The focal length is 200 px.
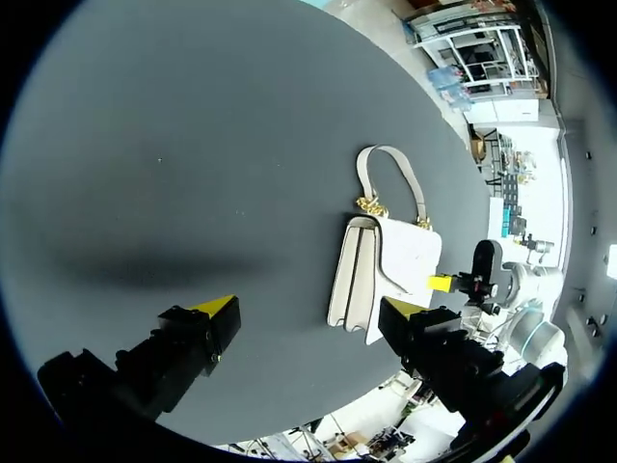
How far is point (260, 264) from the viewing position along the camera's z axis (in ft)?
0.589

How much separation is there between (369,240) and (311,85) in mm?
180

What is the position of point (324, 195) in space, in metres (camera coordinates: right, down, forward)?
(0.017, -0.035, 0.209)

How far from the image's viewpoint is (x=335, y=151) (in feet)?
0.689

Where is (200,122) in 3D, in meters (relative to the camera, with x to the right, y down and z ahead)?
(-0.089, -0.088, 0.134)

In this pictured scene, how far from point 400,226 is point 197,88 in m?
0.245

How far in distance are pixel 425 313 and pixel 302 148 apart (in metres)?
0.173

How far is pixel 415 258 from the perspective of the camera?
0.234 m

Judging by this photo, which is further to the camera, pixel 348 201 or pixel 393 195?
pixel 393 195

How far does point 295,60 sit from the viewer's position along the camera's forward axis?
0.552 feet

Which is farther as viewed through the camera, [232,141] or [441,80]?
[441,80]

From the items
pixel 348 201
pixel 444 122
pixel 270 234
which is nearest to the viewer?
pixel 270 234

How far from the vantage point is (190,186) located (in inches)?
5.47

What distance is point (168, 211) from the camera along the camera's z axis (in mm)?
131

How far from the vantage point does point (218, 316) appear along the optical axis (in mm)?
86

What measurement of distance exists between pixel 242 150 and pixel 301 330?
19.6cm

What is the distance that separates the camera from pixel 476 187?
25.40 inches

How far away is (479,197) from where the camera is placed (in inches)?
27.30

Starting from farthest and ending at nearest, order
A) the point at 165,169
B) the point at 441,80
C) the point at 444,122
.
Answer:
1. the point at 441,80
2. the point at 444,122
3. the point at 165,169

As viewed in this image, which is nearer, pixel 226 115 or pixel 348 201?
pixel 226 115

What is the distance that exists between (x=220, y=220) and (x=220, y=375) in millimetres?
167

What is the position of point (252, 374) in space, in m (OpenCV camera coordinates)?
(-0.064, 0.166, 0.184)

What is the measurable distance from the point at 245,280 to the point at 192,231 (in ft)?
0.209
